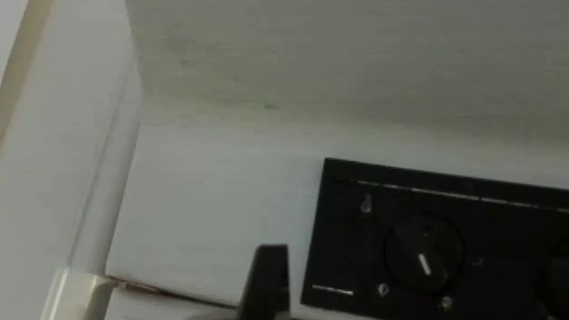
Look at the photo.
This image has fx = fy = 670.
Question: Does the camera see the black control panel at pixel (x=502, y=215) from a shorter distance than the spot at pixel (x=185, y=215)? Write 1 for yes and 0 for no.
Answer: 1

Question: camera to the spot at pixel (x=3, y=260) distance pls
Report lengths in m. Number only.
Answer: 0.278

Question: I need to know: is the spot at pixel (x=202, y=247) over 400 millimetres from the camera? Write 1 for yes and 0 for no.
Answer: 0

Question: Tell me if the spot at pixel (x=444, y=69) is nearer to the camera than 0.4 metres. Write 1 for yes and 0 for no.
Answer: 1

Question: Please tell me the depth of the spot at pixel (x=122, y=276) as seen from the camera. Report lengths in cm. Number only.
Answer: 25.3

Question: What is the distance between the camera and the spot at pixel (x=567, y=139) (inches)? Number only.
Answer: 7.7

